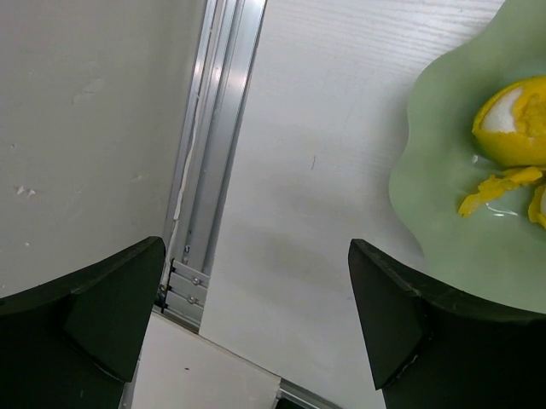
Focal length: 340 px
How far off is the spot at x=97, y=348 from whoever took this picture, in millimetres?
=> approximately 94 millimetres
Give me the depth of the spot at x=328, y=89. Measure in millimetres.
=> approximately 297 millimetres
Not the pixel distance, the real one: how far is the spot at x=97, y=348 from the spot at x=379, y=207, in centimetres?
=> approximately 26.4 centimetres
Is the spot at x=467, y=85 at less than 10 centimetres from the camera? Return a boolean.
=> false
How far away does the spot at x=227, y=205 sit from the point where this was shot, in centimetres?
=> approximately 36.2 centimetres
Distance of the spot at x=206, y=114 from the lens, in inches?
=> approximately 14.3 inches
